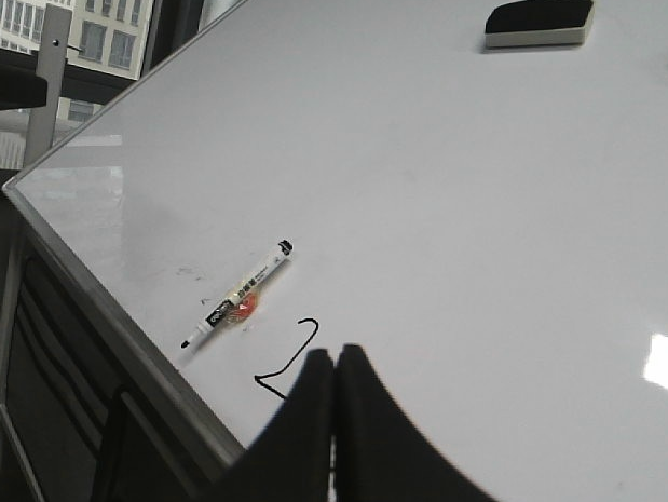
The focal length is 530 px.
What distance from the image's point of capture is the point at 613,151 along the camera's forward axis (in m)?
0.46

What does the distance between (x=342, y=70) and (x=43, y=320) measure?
59.0cm

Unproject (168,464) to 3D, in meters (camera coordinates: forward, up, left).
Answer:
(0.522, -0.207, 0.160)

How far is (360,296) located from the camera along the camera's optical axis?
0.47 meters

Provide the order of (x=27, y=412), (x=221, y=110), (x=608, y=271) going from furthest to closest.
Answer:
1. (x=27, y=412)
2. (x=221, y=110)
3. (x=608, y=271)

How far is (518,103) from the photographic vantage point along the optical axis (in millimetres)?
544

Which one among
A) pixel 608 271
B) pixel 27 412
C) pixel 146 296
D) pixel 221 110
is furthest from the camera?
pixel 27 412

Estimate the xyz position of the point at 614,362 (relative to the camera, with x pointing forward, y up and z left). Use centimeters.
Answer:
(35.7, -7.5, -18.9)

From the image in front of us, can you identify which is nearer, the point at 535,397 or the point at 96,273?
the point at 535,397

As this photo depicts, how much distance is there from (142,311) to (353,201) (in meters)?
0.25

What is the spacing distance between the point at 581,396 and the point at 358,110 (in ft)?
1.36

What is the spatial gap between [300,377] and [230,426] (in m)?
0.37

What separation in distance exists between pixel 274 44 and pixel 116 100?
0.31 m

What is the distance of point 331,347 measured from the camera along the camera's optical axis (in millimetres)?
448

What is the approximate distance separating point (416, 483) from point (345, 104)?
0.63 m

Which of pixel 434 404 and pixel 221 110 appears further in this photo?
pixel 221 110

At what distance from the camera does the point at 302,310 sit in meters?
0.48

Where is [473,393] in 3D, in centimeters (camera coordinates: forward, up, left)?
(38.0, -10.2, -10.0)

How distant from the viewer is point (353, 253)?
0.50 metres

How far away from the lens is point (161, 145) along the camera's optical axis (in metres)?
0.77

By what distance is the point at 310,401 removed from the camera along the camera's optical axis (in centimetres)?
8.9

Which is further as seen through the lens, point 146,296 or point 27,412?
point 27,412

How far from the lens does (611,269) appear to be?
0.40 metres
